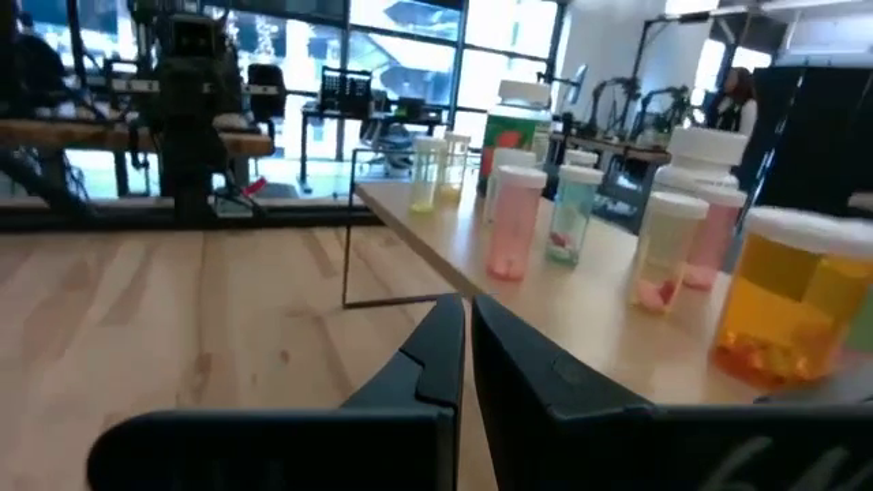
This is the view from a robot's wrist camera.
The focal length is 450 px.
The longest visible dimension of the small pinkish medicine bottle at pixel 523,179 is 6.1 cm.
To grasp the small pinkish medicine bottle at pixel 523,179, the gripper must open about 2.2 cm.
